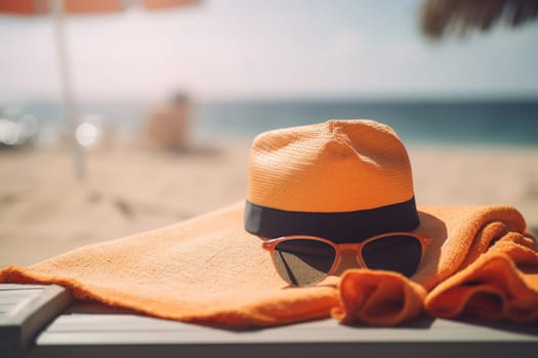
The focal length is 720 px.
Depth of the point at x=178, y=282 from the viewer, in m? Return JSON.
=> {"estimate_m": 0.642}
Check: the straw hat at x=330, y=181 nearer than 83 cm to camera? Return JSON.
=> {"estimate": true}
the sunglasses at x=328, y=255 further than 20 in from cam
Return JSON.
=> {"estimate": true}
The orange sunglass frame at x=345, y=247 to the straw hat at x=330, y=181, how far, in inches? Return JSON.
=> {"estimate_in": 2.3}
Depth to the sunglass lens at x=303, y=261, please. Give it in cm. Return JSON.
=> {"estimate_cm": 64.6}
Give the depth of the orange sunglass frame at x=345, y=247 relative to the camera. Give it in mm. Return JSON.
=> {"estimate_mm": 627}
